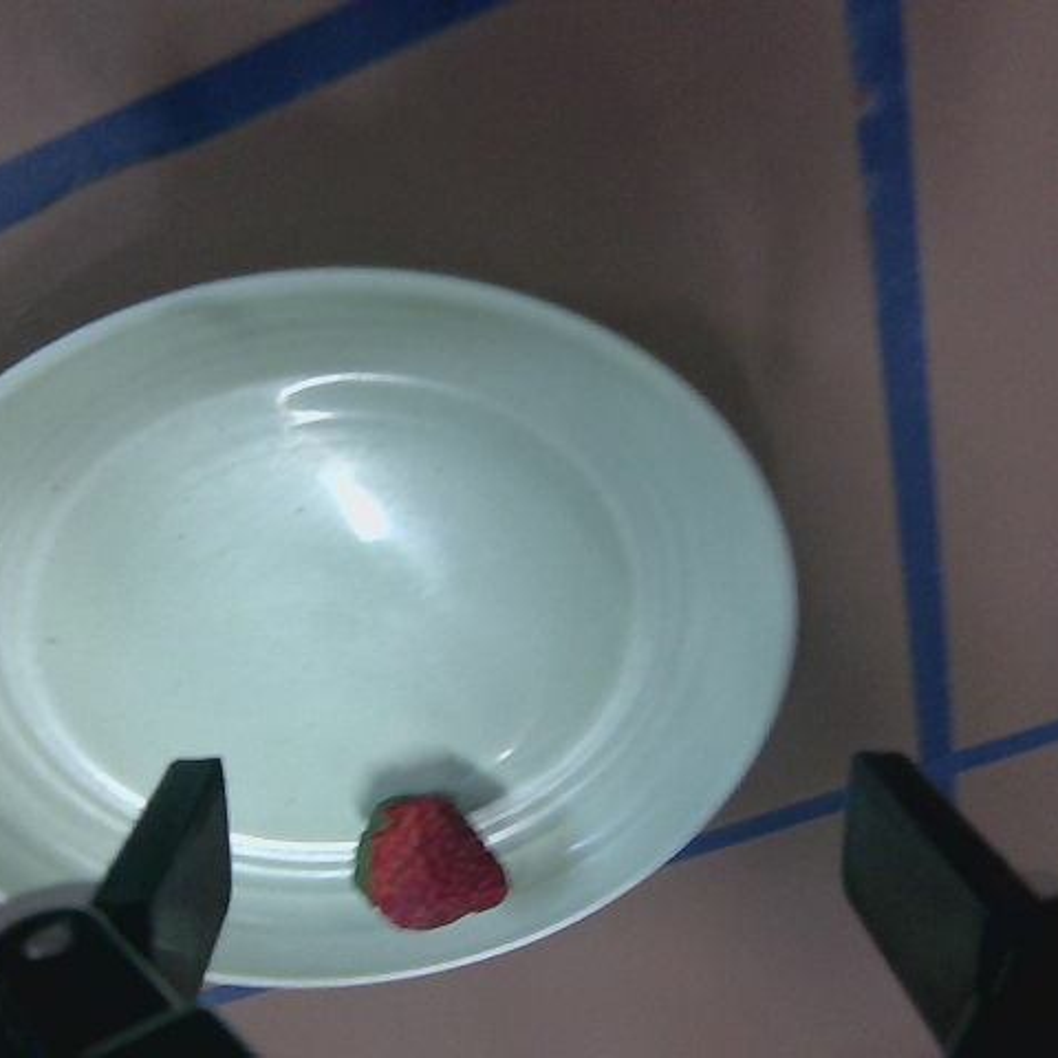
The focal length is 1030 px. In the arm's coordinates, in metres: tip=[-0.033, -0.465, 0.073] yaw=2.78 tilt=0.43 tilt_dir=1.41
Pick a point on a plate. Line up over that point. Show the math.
Plate: pixel (358, 534)
Going straight down, the gripper lands at: (484, 498)
Offset right in the image ~ -0.027 m
Offset up in the image ~ -0.007 m
Image right, in the arm's axes = (cos(yaw), sin(yaw)) = (cos(2.78), sin(2.78)) = (-0.935, 0.354)
Image up, in the arm's axes = (-sin(yaw), cos(yaw)) = (-0.354, -0.935)
Move = offset right * image right + offset up * image up = -0.027 * (-0.935, 0.354) + (-0.007) * (-0.354, -0.935) = (0.028, -0.003) m
New position = tip + move = (-0.033, -0.465) + (0.028, -0.003) = (-0.005, -0.468) m
Distance to move = sqrt(0.028**2 + (-0.003)**2) = 0.028 m
Lined up already (within 0.02 m)? 0.028 >= 0.02, so no
